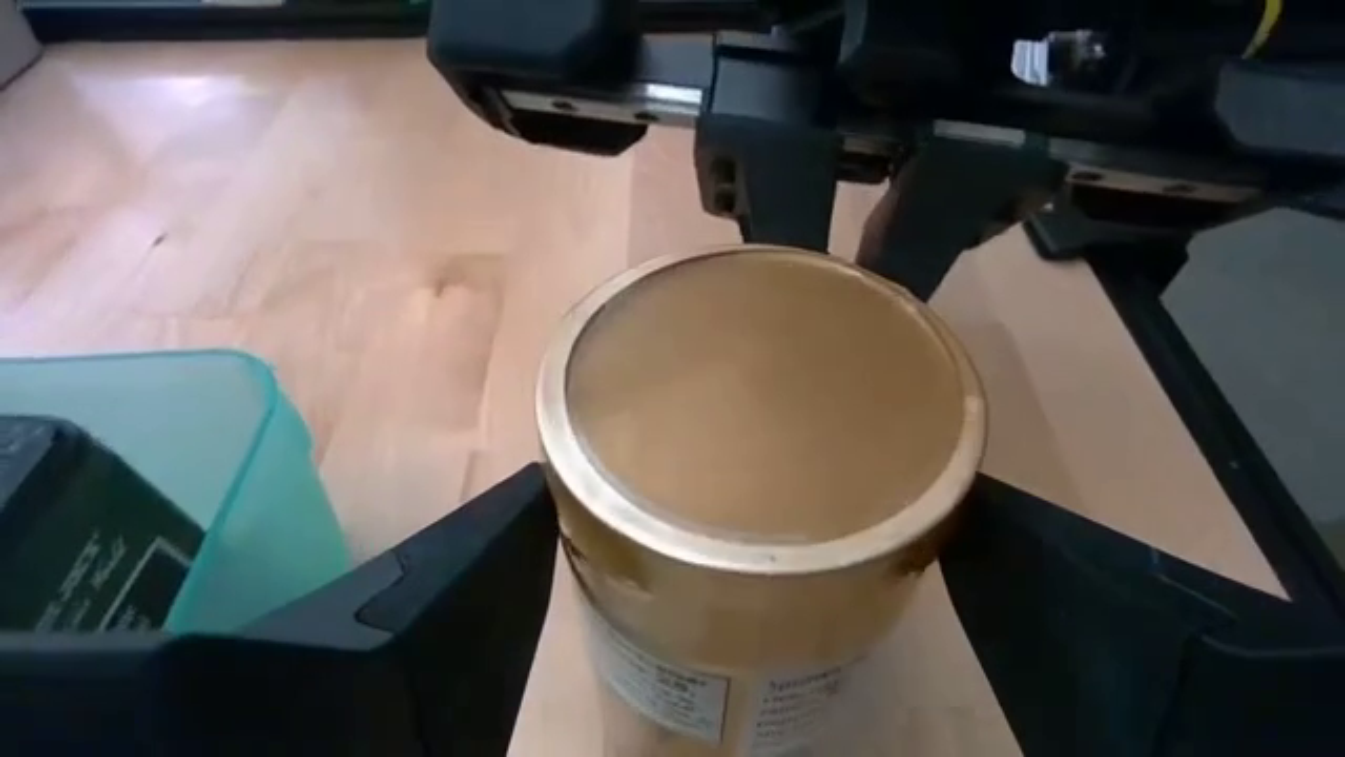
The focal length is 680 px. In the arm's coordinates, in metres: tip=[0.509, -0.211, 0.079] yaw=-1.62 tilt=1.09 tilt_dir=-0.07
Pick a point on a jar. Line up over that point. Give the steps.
Jar: pixel (761, 400)
Where the gripper would land: (741, 503)
Error right in the image ≈ 0.000 m
Error up in the image ≈ -0.002 m
Image right, in the arm's axes = (cos(yaw), sin(yaw)) = (cos(-1.62), sin(-1.62)) = (-0.049, -0.999)
Image up, in the arm's axes = (-sin(yaw), cos(yaw)) = (0.999, -0.049)
Move = error right × image right + error up × image up = 0.000 × (-0.049, -0.999) + (-0.002) × (0.999, -0.049) = (-0.002, 0.000) m
Target = tip + move = (0.509, -0.211) + (-0.002, 0.000) = (0.507, -0.211) m
Length of the move = √((-0.002)² + 0.000²) = 0.002 m
Lined up before the move (within 0.02 m)? 0.002 < 0.02, so yes
